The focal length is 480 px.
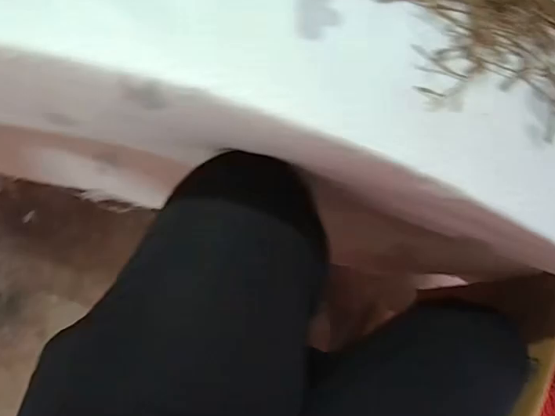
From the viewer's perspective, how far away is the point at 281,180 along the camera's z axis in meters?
0.484

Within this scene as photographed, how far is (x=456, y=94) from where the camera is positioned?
0.342 m

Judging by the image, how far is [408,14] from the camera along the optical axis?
1.171 feet

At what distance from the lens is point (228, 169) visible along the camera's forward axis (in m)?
0.473

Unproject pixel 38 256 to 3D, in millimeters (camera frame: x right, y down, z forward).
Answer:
(-475, 89, 879)

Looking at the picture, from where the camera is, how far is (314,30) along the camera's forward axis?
326 mm

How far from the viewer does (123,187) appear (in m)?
0.662

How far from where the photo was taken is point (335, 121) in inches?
12.20

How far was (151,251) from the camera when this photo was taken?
42.8 centimetres

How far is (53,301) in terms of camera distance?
858mm
